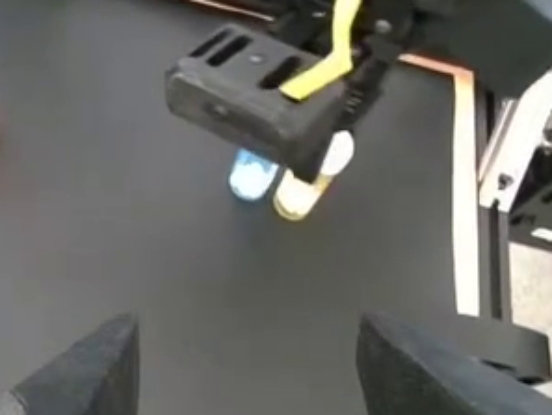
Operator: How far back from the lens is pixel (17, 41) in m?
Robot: 0.356 m
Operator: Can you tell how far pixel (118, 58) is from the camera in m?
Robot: 0.367 m
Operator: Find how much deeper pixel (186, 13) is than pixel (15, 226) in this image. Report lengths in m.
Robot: 0.095 m
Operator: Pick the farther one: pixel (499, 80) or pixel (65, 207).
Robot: pixel (65, 207)
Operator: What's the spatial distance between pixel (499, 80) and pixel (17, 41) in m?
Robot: 0.274 m
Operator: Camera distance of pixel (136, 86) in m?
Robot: 0.361 m
